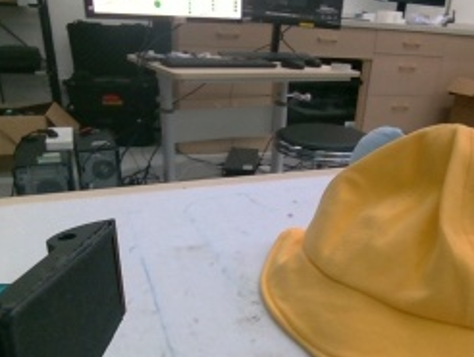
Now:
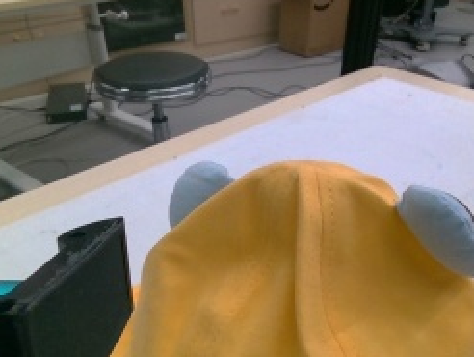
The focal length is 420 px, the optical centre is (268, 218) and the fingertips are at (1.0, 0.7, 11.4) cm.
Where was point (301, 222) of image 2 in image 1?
[453, 156]
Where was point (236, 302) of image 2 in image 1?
[392, 211]
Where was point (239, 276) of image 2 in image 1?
[397, 200]
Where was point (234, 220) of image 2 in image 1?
[400, 162]
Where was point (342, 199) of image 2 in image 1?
out of view
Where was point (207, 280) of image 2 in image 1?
[371, 202]
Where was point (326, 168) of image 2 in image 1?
out of view
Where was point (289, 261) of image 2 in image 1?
[438, 190]
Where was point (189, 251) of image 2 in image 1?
[363, 180]
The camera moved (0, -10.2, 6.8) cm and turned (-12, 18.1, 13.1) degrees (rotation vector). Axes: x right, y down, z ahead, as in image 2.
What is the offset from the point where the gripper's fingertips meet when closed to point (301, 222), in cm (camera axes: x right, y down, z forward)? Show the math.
Same point in image 1: (453, 156)
Lens distortion: small
Corrected for the turn = (453, 156) rotated by (12, -18.1, -13.1) degrees = (289, 45)
Parallax in y = 45 − 222 = -177 px
Pixels from centre = 45 − 218 = -173 px
Depth = (focal length × move down − pixels from centre × move ahead) / parallax = (420 × (-10.2) − (-173) × 6.8) / (-177) = (-4284 − (-1176.4)) / (-177) = -3107.6 / (-177) = 17.6 cm
Right of the camera = (x − centre x) × depth / focal length = (301 − 268) × 17.6 / 420 = 1.4 cm
Down from the camera = (y − centre y) × depth / focal length = (222 − 218) × 17.6 / 420 = 0.2 cm
From the fingertips = (right, down, depth) − fingertips = (1.4, 0.2, 17.6) − (1.0, 0.7, 11.4) = (0.4, -0.5, 6.2) cm
Between the fingers? no
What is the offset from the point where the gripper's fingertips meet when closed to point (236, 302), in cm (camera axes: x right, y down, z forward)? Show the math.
Same point in image 1: (392, 211)
Lens distortion: small
Corrected for the turn = (392, 211) rotated by (12, -18.1, -13.1) degrees = (243, 111)
Parallax in y = 111 − 302 = -191 px
Pixels from centre = 111 − 218 = -107 px
Depth = (focal length × move down − pixels from centre × move ahead) / parallax = (420 × (-10.2) − (-107) × 6.8) / (-191) = (-4284 − (-727.6)) / (-191) = -3556.4 / (-191) = 18.6 cm
Right of the camera = (x − centre x) × depth / focal length = (236 − 268) × 18.6 / 420 = -1.4 cm
Down from the camera = (y − centre y) × depth / focal length = (302 − 218) × 18.6 / 420 = 3.7 cm
From the fingertips = (right, down, depth) − fingertips = (-1.4, 3.7, 18.6) − (1.0, 0.7, 11.4) = (-2.4, 3.0, 7.2) cm
Between the fingers? no
